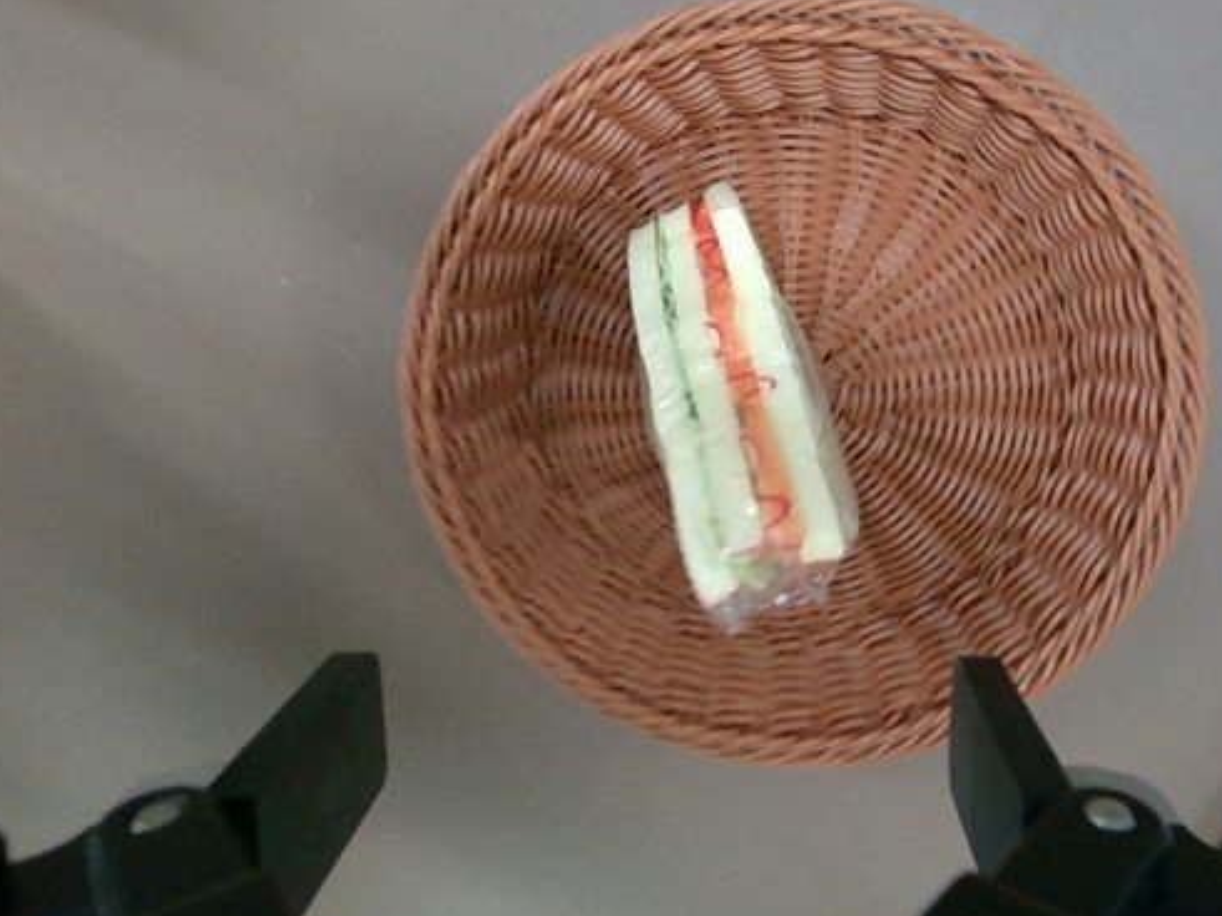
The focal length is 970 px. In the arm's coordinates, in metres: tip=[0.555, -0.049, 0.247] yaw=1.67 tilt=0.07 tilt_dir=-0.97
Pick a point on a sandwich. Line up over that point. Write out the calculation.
Sandwich: at (737, 419)
Going straight down, the gripper lands at: (732, 438)
Error right in the image ~ 0.001 m
Error up in the image ~ 0.004 m
Image right, in the arm's axes = (cos(yaw), sin(yaw)) = (cos(1.67), sin(1.67)) = (-0.099, 0.995)
Image up, in the arm's axes = (-sin(yaw), cos(yaw)) = (-0.995, -0.099)
Move = error right * image right + error up * image up = 0.001 * (-0.099, 0.995) + 0.004 * (-0.995, -0.099) = (-0.004, 0.001) m
Goal = tip + move = (0.555, -0.049) + (-0.004, 0.001) = (0.551, -0.048) m
Length of the move = sqrt((-0.004)**2 + 0.001**2) = 0.004 m
Already lined up (within 0.02 m)? 0.004 < 0.02, so yes
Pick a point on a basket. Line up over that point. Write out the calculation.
Basket: at (1039, 247)
Going straight down, the gripper lands at: (732, 438)
Error right in the image ~ 0.114 m
Error up in the image ~ 0.052 m
Image right, in the arm's axes = (cos(yaw), sin(yaw)) = (cos(1.67), sin(1.67)) = (-0.099, 0.995)
Image up, in the arm's axes = (-sin(yaw), cos(yaw)) = (-0.995, -0.099)
Move = error right * image right + error up * image up = 0.114 * (-0.099, 0.995) + 0.052 * (-0.995, -0.099) = (-0.063, 0.108) m
Goal = tip + move = (0.555, -0.049) + (-0.063, 0.108) = (0.492, 0.059) m
Length of the move = sqrt((-0.063)**2 + 0.108**2) = 0.125 m
Already lined up (within 0.02 m)? 0.125 >= 0.02, so no
